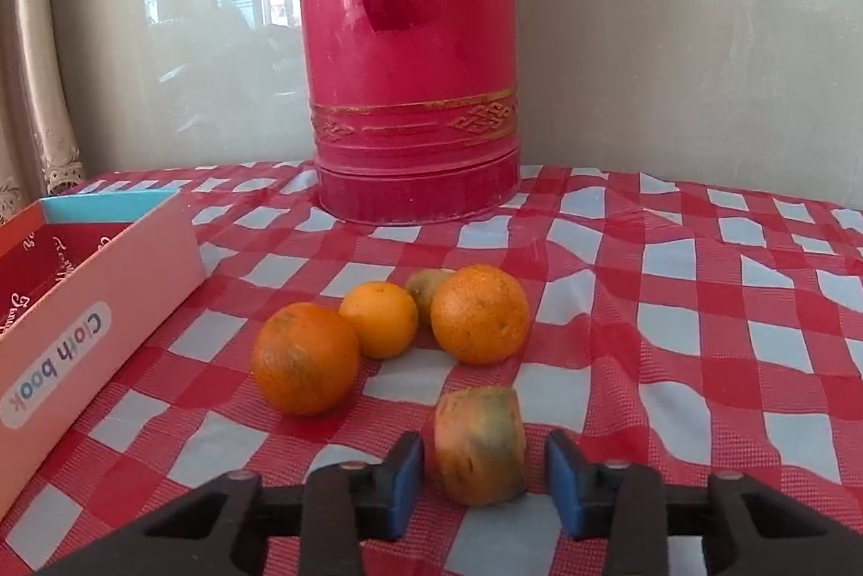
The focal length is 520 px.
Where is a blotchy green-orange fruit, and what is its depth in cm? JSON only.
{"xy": [480, 447], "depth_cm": 14.2}
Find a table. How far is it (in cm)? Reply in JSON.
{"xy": [806, 296], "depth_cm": 24.4}
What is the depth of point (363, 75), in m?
0.276
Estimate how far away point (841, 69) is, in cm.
31.6
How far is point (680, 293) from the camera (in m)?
0.250
